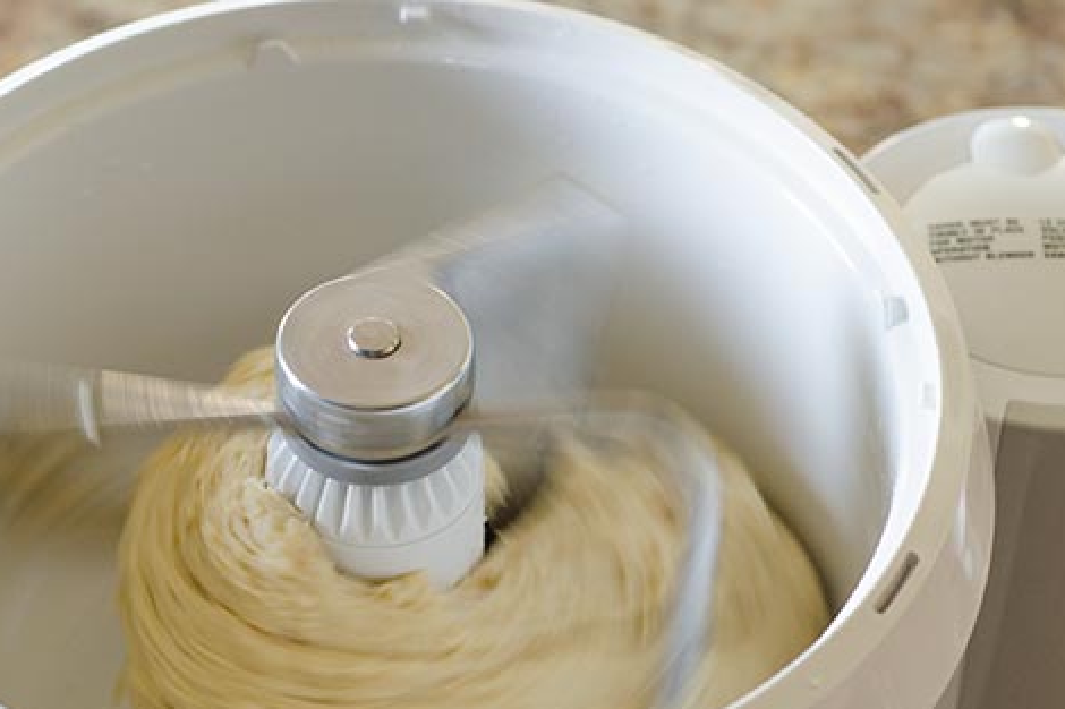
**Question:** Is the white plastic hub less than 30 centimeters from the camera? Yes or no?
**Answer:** no

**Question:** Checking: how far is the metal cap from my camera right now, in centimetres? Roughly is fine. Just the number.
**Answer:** 69

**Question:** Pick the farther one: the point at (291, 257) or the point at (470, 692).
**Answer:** point at (291, 257)

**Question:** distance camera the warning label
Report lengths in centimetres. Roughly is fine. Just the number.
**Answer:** 79

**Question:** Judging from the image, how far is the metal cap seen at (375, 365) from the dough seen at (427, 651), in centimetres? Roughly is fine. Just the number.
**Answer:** 7

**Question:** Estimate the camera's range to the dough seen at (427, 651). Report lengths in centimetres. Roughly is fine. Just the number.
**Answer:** 71

